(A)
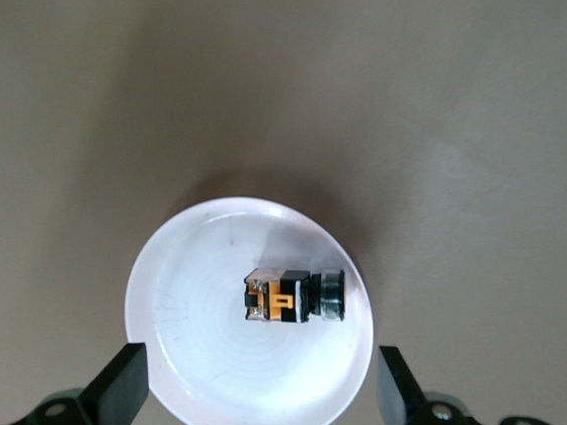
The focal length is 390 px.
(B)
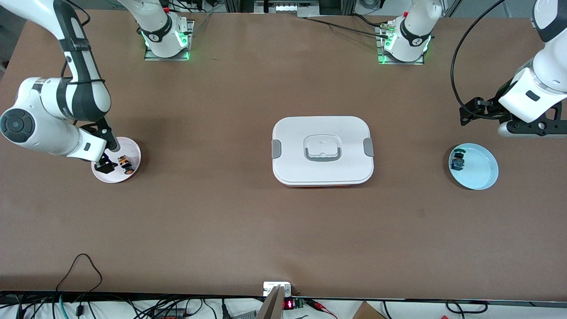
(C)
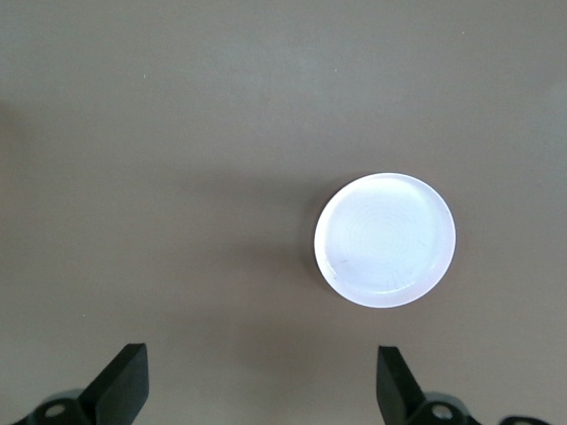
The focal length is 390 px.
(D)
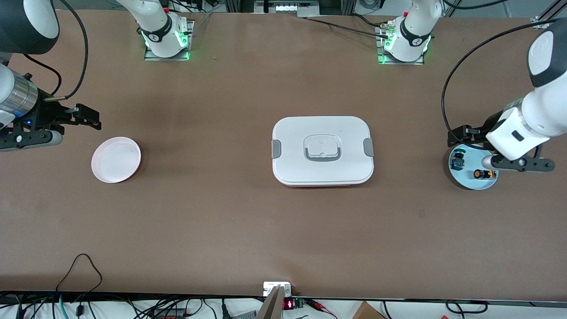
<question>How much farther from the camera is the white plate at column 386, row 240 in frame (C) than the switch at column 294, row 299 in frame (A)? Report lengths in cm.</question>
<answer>27.7 cm</answer>
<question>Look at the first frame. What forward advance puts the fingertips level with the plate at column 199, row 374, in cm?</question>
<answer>14.0 cm</answer>
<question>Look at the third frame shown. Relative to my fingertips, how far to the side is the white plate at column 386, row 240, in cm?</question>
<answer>right: 14.3 cm</answer>
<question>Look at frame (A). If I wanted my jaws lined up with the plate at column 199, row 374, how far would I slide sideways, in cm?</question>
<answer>left: 6.2 cm</answer>
